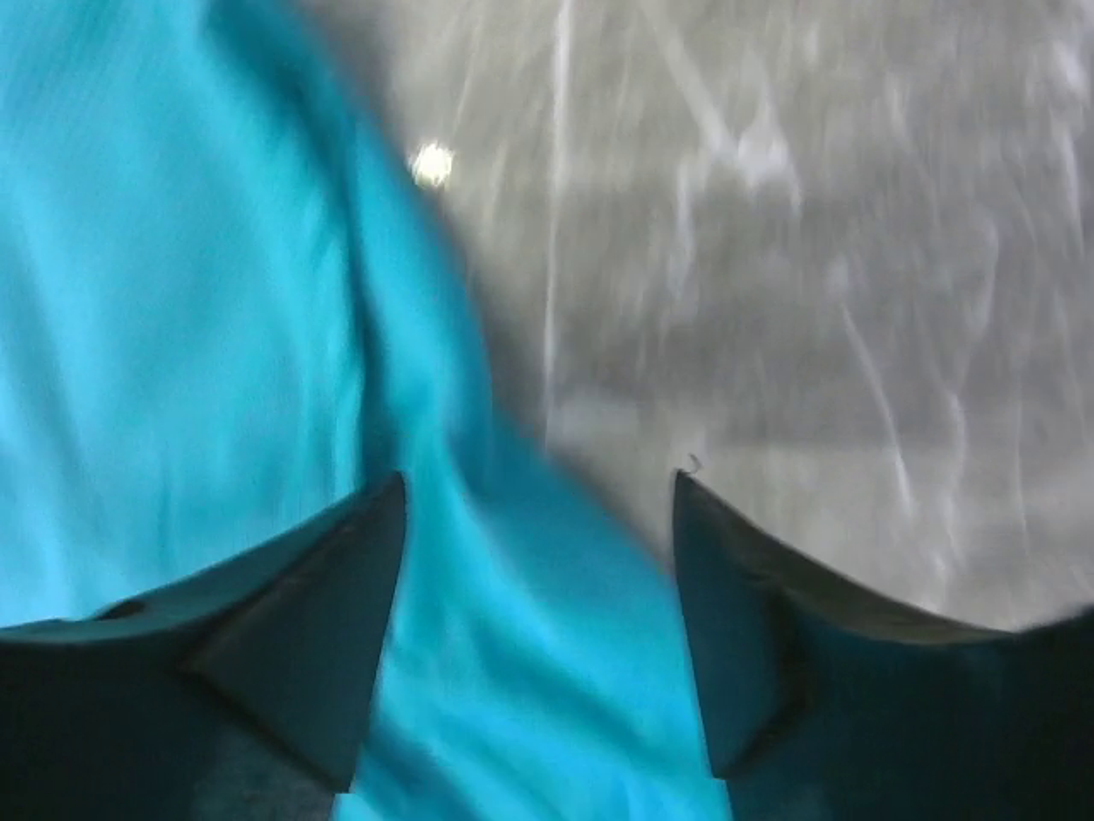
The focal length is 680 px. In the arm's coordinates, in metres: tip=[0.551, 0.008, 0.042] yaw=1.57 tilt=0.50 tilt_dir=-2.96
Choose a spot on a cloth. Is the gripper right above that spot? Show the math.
Cloth: pixel (241, 334)
Spot straight below the gripper: (547, 451)
Error right in the picture: about -0.075 m
Error up in the picture: about 0.029 m
Picture right, in the arm's axes = (cos(yaw), sin(yaw)) = (cos(1.57), sin(1.57)) = (0.001, 1.000)
Picture up, in the arm's axes = (-sin(yaw), cos(yaw)) = (-1.000, 0.001)
Move = error right * picture right + error up * picture up = -0.075 * (0.001, 1.000) + 0.029 * (-1.000, 0.001) = (-0.029, -0.075) m
New position = tip + move = (0.551, 0.008) + (-0.029, -0.075) = (0.522, -0.067) m
Length of the move = sqrt((-0.029)^2 + (-0.075)^2) = 0.080 m
Lined up (within 0.02 m)? 0.080 >= 0.02, so no
